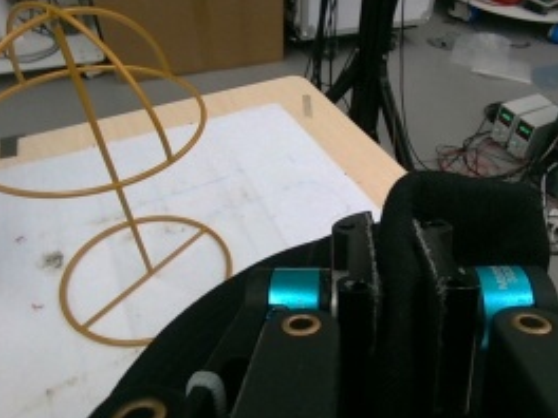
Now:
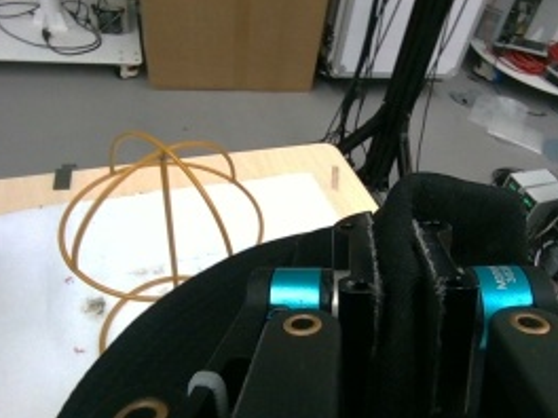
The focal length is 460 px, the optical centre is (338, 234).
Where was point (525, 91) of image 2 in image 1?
[504, 24]
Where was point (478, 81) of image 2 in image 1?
[455, 23]
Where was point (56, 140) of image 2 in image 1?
hidden
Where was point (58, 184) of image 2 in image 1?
[3, 153]
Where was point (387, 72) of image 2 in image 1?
[354, 26]
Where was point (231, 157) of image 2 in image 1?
[191, 101]
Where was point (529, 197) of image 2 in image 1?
[525, 124]
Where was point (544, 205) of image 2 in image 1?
[542, 129]
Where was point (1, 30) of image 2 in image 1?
out of view
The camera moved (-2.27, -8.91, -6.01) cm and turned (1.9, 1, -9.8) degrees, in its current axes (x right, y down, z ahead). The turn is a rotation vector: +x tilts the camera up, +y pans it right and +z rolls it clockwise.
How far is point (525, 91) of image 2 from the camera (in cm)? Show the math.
Same point in image 1: (504, 24)
Lens distortion: small
With the camera's turn undone = (504, 24) rotated by (-1.9, -1, 9.8) degrees = (524, 73)
Shift in y = 73 - 91 = -18 px
Pixels from centre = 73 - 234 = -161 px
Depth = (focal length * move down - pixels from centre * move ahead) / shift = (460 * (-8.91) - (-161) * (-6.01)) / (-18) = (-4098.6 - 967.61) / (-18) = -5066.21 / (-18) = 281.5 cm
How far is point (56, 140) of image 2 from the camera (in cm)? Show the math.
Same point in image 1: hidden, so can't triangulate
Estimated depth ≈ 163.6 cm
